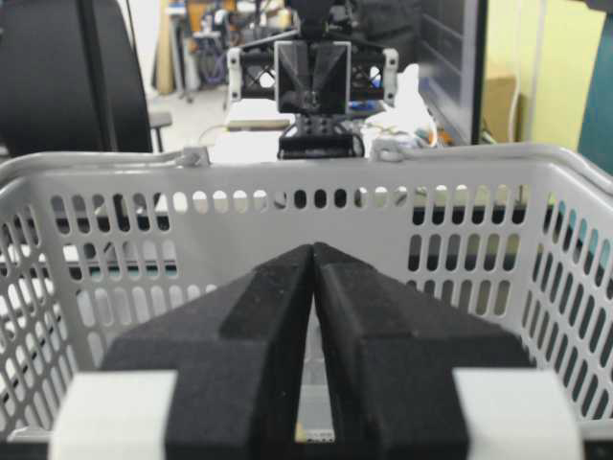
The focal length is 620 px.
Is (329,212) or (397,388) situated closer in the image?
(397,388)

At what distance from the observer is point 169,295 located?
474 millimetres

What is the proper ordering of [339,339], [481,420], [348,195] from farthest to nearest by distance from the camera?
1. [348,195]
2. [339,339]
3. [481,420]

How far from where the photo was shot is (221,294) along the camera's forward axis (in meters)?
0.108

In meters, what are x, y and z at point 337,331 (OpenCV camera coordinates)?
(0.006, 0.016, 0.108)

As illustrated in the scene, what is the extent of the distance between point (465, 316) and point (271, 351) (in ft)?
0.102

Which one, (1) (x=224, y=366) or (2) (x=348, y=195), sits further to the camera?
(2) (x=348, y=195)

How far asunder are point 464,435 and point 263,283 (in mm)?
55

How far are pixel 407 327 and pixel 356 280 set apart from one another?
2.7cm

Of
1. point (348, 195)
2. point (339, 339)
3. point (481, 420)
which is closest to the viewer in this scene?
point (481, 420)

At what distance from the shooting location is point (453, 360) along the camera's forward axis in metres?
0.080

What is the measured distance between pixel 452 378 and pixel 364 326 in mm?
17

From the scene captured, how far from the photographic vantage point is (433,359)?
0.264ft

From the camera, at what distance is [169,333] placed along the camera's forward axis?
8.7cm

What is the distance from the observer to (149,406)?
0.074 m

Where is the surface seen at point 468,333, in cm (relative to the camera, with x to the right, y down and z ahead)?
(2.3, 1.3, 8.6)

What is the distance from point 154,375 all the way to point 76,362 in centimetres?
43.8

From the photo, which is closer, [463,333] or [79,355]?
[463,333]

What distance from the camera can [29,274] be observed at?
42.2 cm

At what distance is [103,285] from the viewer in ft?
1.536

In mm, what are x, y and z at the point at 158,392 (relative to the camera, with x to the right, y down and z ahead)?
(-18, 19, 77)

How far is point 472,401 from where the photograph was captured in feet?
0.246
